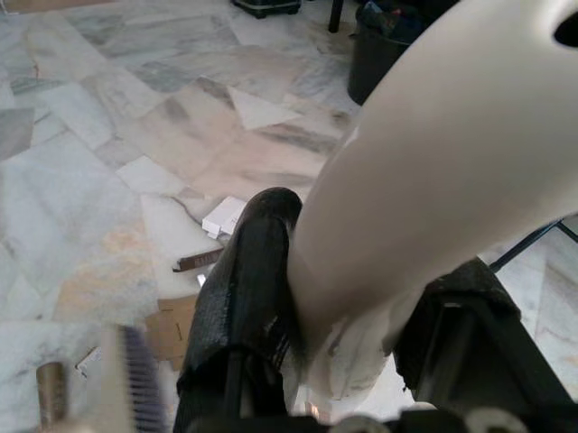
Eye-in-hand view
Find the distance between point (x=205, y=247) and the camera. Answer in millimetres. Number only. 866
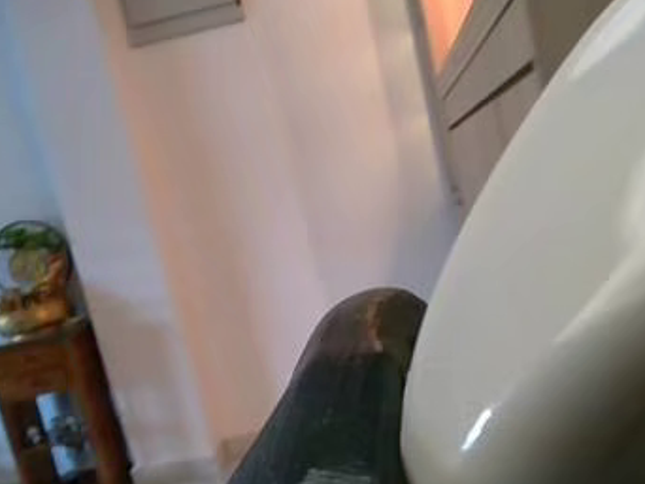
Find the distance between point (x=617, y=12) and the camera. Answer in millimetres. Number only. 64
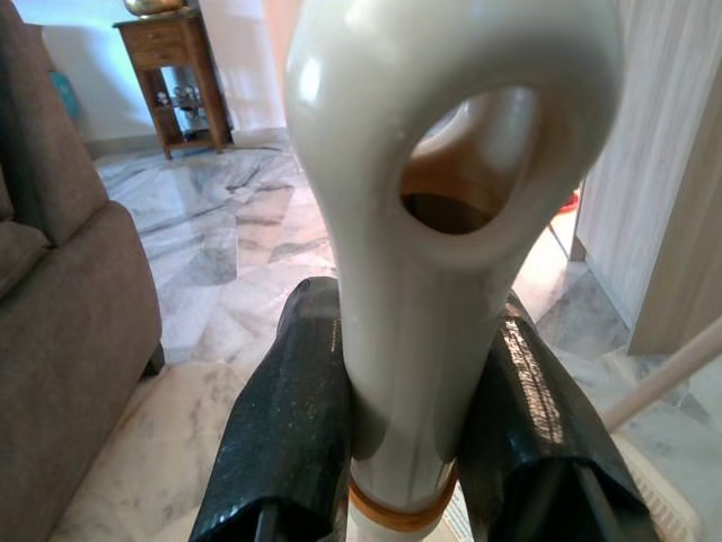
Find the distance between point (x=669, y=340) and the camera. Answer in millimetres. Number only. 993
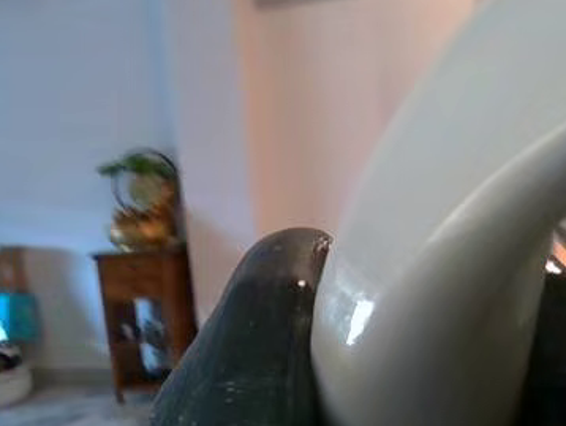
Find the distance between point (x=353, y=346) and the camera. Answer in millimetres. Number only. 56
